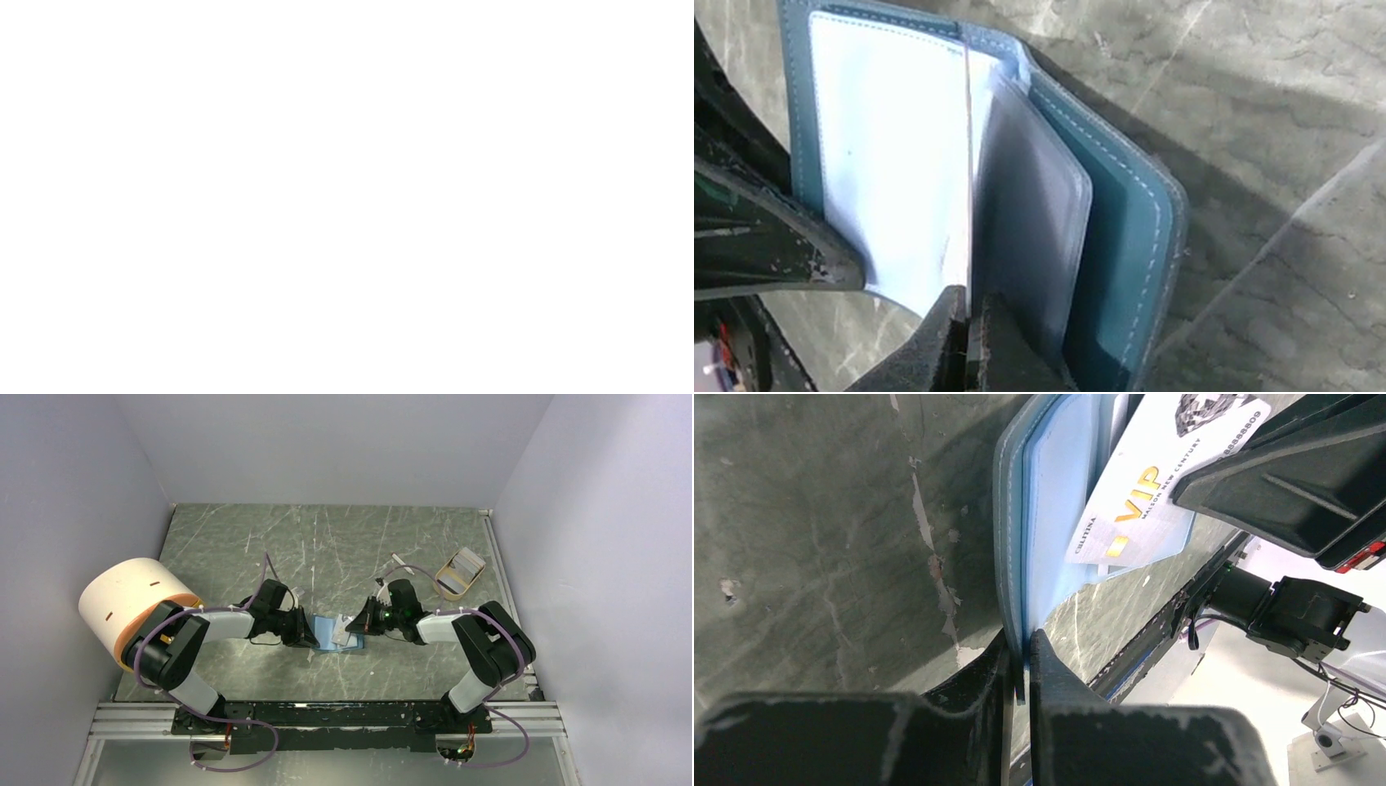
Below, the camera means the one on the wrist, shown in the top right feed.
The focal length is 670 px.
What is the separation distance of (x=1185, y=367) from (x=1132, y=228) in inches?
1.73

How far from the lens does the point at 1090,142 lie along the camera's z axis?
0.421 feet

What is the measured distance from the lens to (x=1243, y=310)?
0.132 metres

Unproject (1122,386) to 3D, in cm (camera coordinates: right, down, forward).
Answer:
(1.6, 3.6, 12.6)

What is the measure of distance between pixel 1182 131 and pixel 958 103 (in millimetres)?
57

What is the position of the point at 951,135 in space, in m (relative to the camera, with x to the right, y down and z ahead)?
(-0.023, -0.015, 0.170)

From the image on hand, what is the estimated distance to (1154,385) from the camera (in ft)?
0.509

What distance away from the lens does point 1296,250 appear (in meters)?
0.121

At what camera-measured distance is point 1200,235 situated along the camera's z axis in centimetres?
13.7

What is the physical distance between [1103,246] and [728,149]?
143 mm

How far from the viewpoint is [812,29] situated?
0.183m

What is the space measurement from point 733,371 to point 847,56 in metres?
0.419

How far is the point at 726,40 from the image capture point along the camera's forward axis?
360mm

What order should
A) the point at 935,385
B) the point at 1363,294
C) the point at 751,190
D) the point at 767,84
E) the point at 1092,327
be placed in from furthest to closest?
the point at 767,84 → the point at 751,190 → the point at 1092,327 → the point at 1363,294 → the point at 935,385

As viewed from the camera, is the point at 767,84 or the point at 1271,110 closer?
the point at 1271,110

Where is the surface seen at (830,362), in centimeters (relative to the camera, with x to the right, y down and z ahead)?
(-10.8, 8.5, 33.4)

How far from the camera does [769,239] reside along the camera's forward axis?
0.214 m

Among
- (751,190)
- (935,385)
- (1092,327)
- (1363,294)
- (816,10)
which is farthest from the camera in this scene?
(751,190)

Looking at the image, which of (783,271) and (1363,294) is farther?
(783,271)

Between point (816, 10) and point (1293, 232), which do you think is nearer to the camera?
point (1293, 232)

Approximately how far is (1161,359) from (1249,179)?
1.92 inches

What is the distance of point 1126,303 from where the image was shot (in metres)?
0.122

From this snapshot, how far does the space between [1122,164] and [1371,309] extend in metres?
0.047
